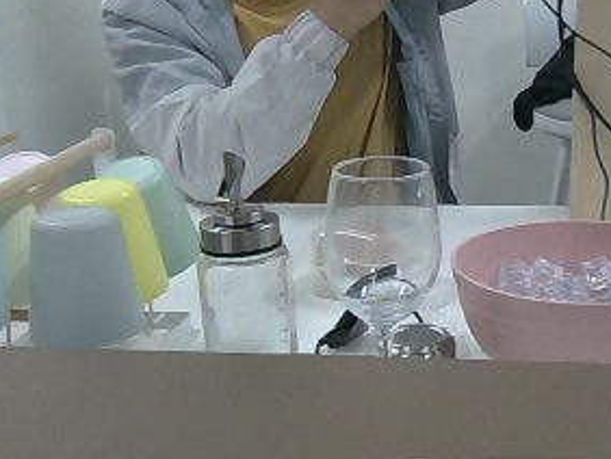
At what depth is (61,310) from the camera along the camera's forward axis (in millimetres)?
673

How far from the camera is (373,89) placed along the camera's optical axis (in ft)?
4.453

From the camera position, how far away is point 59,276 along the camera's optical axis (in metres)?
0.669

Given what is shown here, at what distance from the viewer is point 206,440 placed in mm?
496

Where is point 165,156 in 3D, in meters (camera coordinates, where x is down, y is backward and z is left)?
(-0.088, -1.275, 0.169)

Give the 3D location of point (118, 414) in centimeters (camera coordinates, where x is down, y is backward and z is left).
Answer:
(9.6, -53.1, 9.6)

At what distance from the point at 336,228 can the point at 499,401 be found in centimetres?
16.7

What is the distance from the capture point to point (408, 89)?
1.379 m

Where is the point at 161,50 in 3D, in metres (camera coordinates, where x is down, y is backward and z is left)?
(-0.223, -1.312, 0.177)

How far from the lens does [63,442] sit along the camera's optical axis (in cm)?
50.7

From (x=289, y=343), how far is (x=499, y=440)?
207 mm

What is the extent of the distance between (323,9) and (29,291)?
1.748 feet

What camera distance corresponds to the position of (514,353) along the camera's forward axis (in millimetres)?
692

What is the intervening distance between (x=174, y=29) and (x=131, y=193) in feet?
2.010

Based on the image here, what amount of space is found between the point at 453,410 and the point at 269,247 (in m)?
0.178

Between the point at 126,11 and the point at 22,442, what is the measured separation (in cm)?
87.3

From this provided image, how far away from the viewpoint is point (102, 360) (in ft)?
1.965

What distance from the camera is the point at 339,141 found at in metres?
1.355
